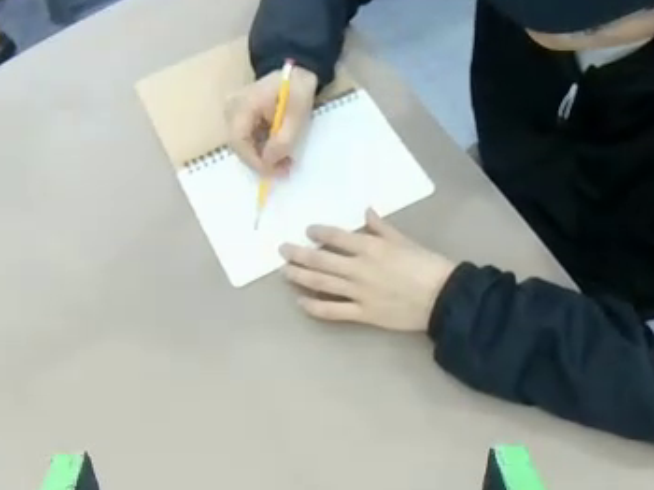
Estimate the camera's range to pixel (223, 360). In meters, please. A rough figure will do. The distance between the lens and pixel (223, 360) is 0.56 meters.
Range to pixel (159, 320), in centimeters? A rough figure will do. Relative to the camera, pixel (159, 320) sits at a depth of 58 centimeters.
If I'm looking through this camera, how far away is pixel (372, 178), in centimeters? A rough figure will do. Pixel (372, 178) lies at roughly 64 centimeters from the camera.
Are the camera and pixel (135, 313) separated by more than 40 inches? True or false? False
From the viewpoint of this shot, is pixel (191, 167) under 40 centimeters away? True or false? False
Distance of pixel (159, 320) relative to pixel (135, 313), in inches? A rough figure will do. The distance of pixel (135, 313) from pixel (159, 320) is about 1 inch.
